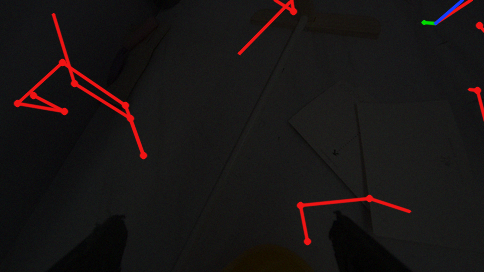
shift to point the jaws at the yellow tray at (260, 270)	right 1.3 inches, down 6.8 inches
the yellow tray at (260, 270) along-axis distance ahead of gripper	2.8 inches
